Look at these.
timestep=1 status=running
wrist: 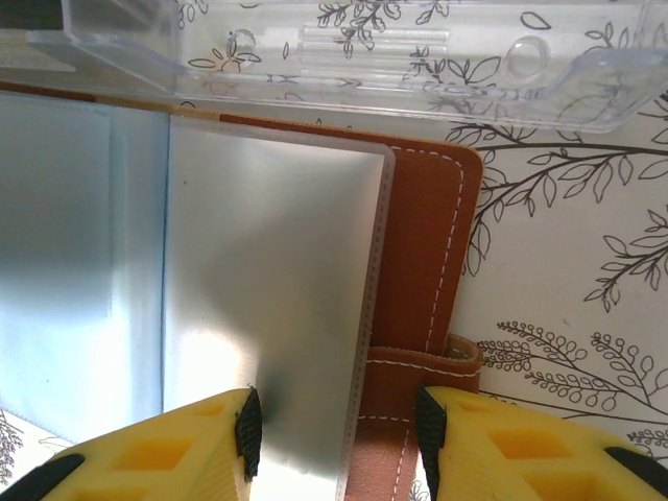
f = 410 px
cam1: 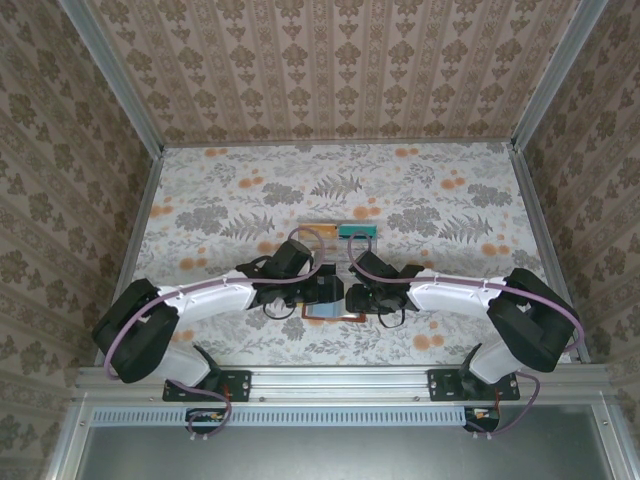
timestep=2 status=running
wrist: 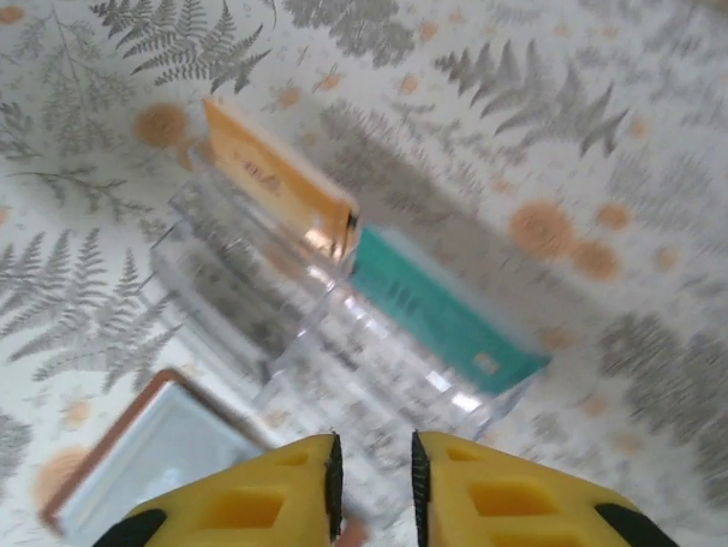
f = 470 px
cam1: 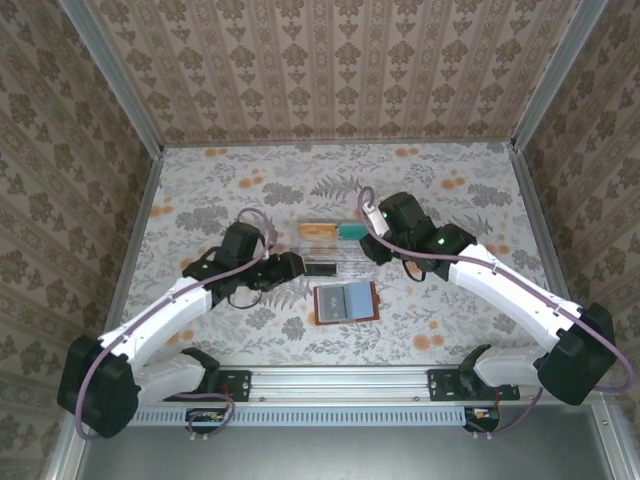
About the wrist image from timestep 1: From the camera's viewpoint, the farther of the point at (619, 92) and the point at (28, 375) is the point at (28, 375).
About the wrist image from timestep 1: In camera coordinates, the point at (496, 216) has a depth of 8.5 cm.
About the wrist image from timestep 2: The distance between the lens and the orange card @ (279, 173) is 21.8 cm.
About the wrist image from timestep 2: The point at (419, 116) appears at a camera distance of 35.9 cm.
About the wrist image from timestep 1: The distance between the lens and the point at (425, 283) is 8.3 cm.
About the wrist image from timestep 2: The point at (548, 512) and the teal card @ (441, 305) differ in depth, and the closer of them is the point at (548, 512).
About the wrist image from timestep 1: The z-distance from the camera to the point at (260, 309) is 8.8 cm.
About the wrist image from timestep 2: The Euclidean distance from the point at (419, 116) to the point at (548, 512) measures 33.4 cm.
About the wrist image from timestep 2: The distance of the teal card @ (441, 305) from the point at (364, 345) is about 11.3 cm.
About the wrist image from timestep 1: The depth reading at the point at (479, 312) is 9.0 cm.
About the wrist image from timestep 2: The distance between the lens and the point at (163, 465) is 26.8 cm.
